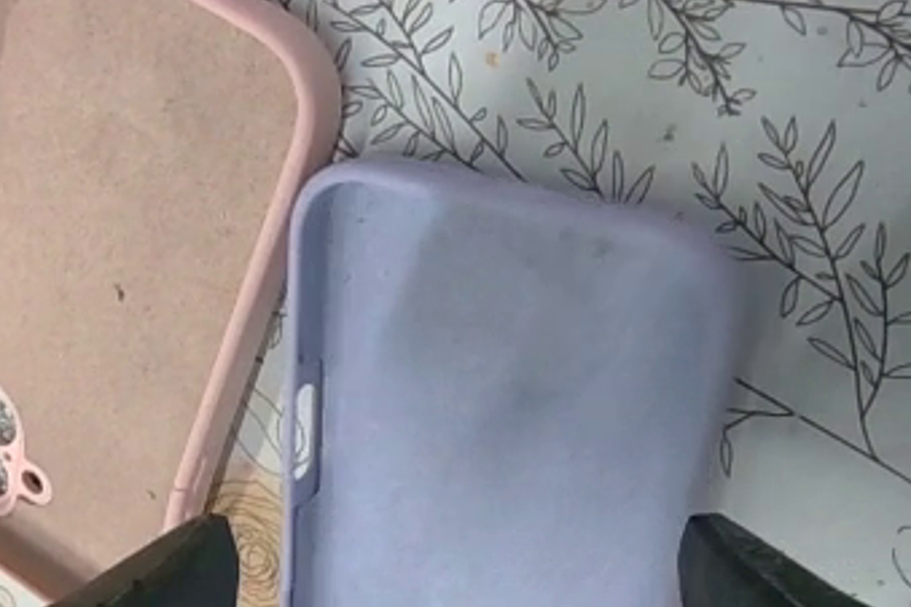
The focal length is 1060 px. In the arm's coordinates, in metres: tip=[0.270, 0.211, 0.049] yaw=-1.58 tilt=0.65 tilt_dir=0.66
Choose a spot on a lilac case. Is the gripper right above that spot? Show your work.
Lilac case: at (514, 350)
Spot straight below the gripper: (551, 442)
Error right in the picture ≈ -0.006 m
Error up in the picture ≈ 0.016 m
Picture right, in the arm's axes = (cos(yaw), sin(yaw)) = (cos(-1.58), sin(-1.58)) = (-0.009, -1.000)
Picture up, in the arm's axes = (-sin(yaw), cos(yaw)) = (1.000, -0.009)
Move = error right × picture right + error up × picture up = -0.006 × (-0.009, -1.000) + 0.016 × (1.000, -0.009) = (0.016, 0.006) m
New position = tip + move = (0.270, 0.211) + (0.016, 0.006) = (0.286, 0.217) m
Distance to move = √(0.016² + 0.006²) = 0.017 m
Lined up (within 0.02 m)? 0.017 < 0.02, so yes
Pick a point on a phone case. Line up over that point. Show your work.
Phone case: at (133, 114)
Spot straight below the gripper: (551, 442)
Error right in the picture ≈ -0.078 m
Error up in the picture ≈ 0.053 m
Picture right, in the arm's axes = (cos(yaw), sin(yaw)) = (cos(-1.58), sin(-1.58)) = (-0.009, -1.000)
Picture up, in the arm's axes = (-sin(yaw), cos(yaw)) = (1.000, -0.009)
Move = error right × picture right + error up × picture up = -0.078 × (-0.009, -1.000) + 0.053 × (1.000, -0.009) = (0.054, 0.078) m
New position = tip + move = (0.270, 0.211) + (0.054, 0.078) = (0.324, 0.289) m
Distance to move = √(0.054² + 0.078²) = 0.095 m
Lined up already (within 0.02 m)? 0.095 ≥ 0.02, so no
